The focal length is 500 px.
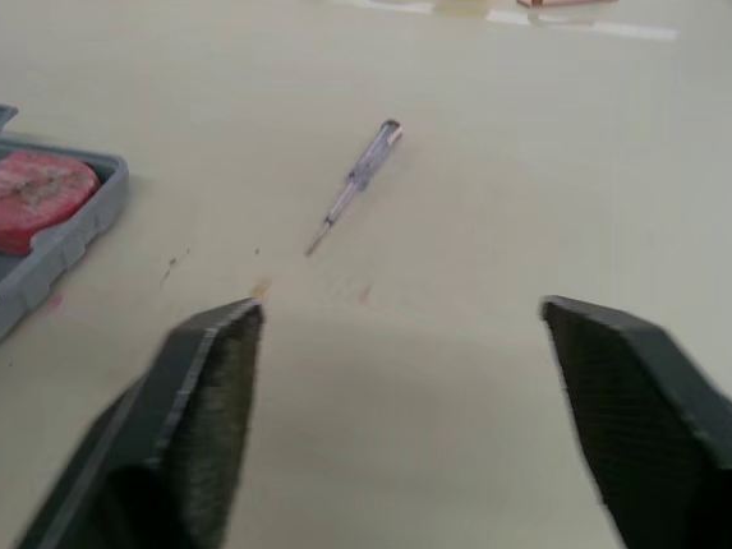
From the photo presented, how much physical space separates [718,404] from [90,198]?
252mm

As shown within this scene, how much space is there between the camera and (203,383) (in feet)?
0.22

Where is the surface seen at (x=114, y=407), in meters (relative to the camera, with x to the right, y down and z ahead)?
(-0.032, 0.017, 0.062)

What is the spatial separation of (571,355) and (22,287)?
20.2 cm

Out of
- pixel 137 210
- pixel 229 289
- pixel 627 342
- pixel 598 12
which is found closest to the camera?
pixel 627 342

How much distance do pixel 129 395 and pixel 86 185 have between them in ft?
0.67

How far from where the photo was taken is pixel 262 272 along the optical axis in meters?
0.23

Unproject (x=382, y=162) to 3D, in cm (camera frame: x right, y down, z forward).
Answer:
(1.0, -6.7, 29.7)

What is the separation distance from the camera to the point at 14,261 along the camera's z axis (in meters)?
0.21

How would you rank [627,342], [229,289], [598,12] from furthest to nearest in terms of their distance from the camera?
[598,12] → [229,289] → [627,342]

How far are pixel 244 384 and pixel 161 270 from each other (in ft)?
0.53

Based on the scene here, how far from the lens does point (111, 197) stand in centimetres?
23.5

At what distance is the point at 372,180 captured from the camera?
28.5cm

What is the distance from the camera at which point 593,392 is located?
8.0cm

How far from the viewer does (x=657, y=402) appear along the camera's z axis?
0.06 metres

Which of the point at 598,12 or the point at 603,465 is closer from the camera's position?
the point at 603,465

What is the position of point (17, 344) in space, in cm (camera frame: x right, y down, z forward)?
(-13.8, 2.8, 19.0)

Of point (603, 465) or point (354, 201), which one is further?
point (354, 201)

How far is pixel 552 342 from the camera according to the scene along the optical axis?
0.10m

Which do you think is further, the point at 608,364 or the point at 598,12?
the point at 598,12

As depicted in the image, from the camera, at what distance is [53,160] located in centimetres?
24.0

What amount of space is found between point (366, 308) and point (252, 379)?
127mm
